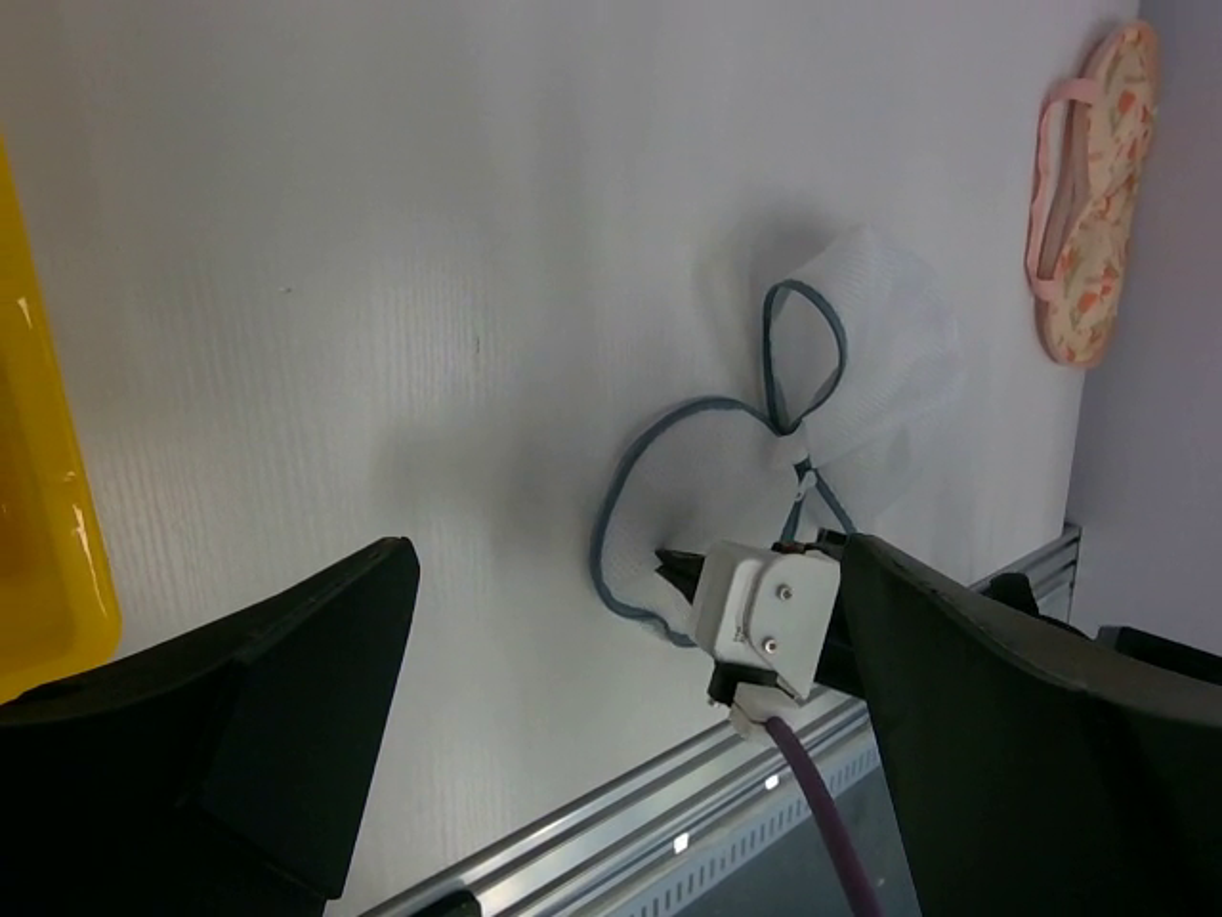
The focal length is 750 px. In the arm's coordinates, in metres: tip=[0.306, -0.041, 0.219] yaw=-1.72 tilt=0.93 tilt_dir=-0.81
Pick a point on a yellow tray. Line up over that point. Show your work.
Yellow tray: at (62, 625)
Spot straight below the gripper: (317, 437)
Offset right in the picture ≈ -0.092 m
Offset up in the picture ≈ -0.040 m
Picture right, in the arm's axes = (cos(yaw), sin(yaw)) = (cos(-1.72), sin(-1.72)) = (-0.149, -0.989)
Picture up, in the arm's axes = (-sin(yaw), cos(yaw)) = (0.989, -0.149)
Move = offset right × picture right + offset up × picture up = -0.092 × (-0.149, -0.989) + (-0.040) × (0.989, -0.149) = (-0.026, 0.097) m
Target = tip + move = (0.306, -0.041) + (-0.026, 0.097) = (0.280, 0.056) m
Distance to move = √((-0.026)² + 0.097²) = 0.100 m
Lined up before moving (within 0.02 m)? 0.100 ≥ 0.02, so no
